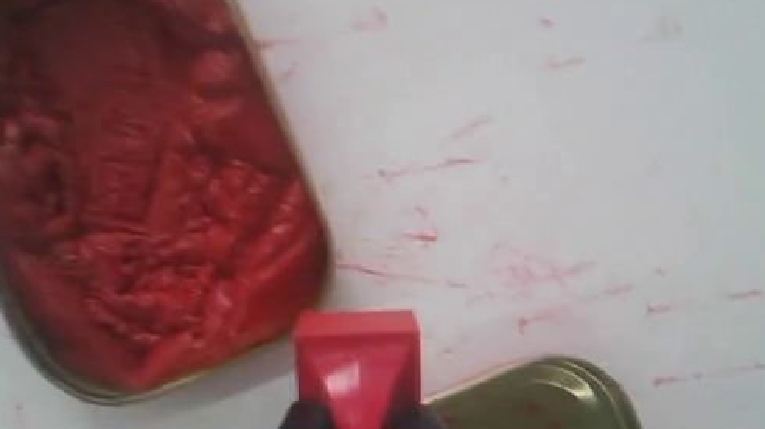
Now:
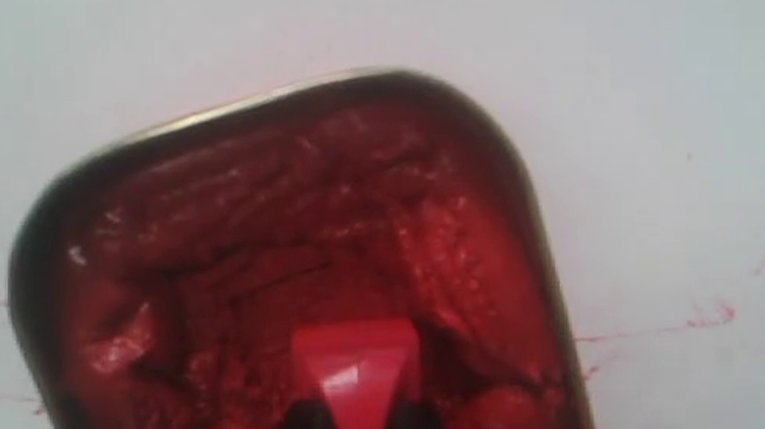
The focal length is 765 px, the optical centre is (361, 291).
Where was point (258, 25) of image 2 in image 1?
out of view
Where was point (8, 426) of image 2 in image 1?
out of view
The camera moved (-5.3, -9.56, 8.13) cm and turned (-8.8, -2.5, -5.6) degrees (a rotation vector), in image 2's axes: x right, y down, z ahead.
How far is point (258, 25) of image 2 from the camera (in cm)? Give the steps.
Same point in image 1: out of view, so can't triangulate
Estimated depth ≈ 11.0 cm
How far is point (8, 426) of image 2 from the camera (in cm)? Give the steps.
Same point in image 1: out of view, so can't triangulate
Estimated depth ≈ 12.1 cm
